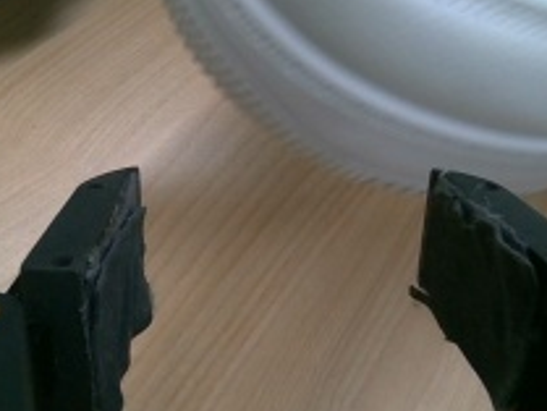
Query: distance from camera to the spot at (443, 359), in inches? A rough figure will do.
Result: Estimated at 9 inches.
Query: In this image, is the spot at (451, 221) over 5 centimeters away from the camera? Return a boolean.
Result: true
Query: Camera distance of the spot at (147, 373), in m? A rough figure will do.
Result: Roughly 0.18 meters.
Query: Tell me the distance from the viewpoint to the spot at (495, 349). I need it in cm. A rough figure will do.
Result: Around 9 centimeters.
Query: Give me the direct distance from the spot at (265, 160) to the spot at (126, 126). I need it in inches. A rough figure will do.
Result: Roughly 2 inches in a straight line.
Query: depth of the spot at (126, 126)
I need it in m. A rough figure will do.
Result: The spot at (126, 126) sits about 0.22 meters away.
